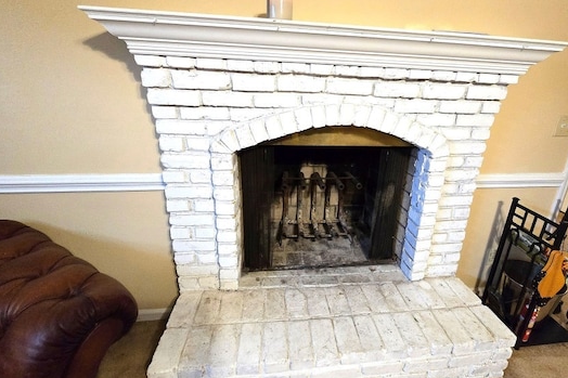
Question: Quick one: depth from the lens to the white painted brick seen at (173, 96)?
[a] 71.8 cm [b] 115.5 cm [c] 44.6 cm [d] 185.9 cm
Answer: b

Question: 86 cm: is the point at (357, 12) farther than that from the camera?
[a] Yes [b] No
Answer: a

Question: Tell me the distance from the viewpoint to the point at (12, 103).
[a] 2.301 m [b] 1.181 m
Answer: b

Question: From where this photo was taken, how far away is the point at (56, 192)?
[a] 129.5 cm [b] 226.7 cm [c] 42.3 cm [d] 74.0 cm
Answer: a

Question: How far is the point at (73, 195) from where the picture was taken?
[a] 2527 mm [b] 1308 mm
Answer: b

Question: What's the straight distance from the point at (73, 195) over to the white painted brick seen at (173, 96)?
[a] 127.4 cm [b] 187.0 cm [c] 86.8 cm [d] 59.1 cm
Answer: d

